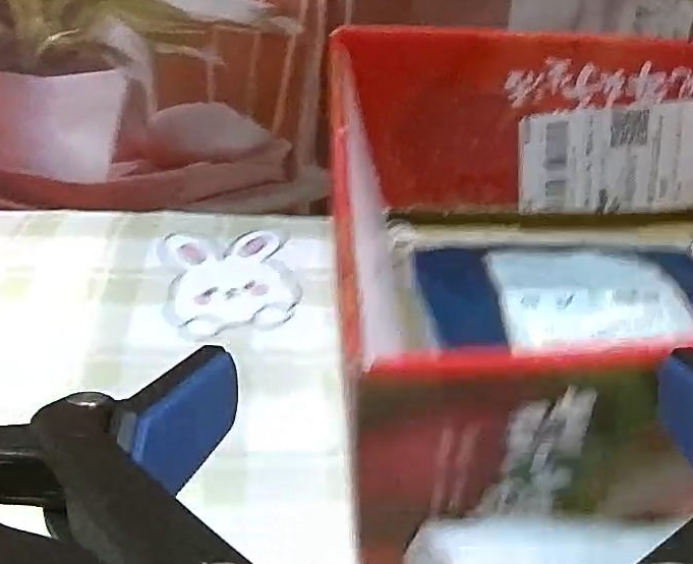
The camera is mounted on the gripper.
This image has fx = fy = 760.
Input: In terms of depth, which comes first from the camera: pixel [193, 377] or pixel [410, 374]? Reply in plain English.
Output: Of pixel [193, 377] and pixel [410, 374], nearest the camera position is pixel [193, 377].
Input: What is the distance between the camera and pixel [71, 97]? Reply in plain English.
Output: The distance from the camera to pixel [71, 97] comes out to 47.6cm.
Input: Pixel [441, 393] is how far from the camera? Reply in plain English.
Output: The estimated depth of pixel [441, 393] from the camera is 21.0cm.
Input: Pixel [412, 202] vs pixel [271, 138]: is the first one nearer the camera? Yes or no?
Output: yes
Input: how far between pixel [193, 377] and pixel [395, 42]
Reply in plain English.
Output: From pixel [193, 377] to pixel [395, 42] it is 28.1cm.
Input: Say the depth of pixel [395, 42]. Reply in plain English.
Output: In camera coordinates, pixel [395, 42] has a depth of 36.3cm.
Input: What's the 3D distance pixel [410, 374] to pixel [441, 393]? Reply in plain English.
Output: The direct distance between pixel [410, 374] and pixel [441, 393] works out to 1.2cm.
